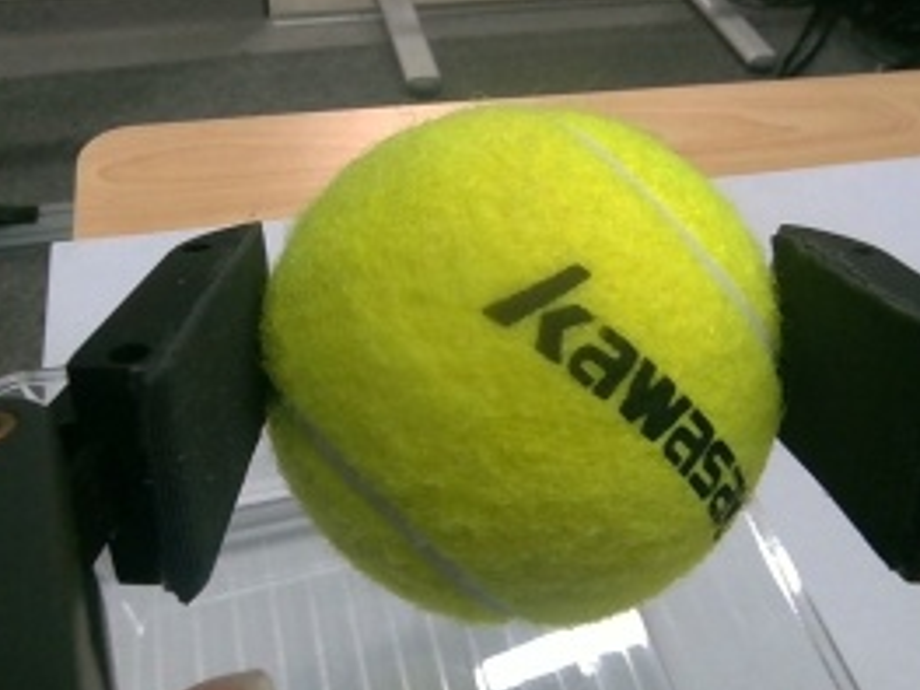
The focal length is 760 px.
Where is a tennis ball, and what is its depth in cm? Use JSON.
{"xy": [522, 306], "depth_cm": 6.7}
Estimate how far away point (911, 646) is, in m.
0.222
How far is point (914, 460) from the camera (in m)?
0.077
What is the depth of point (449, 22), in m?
1.732
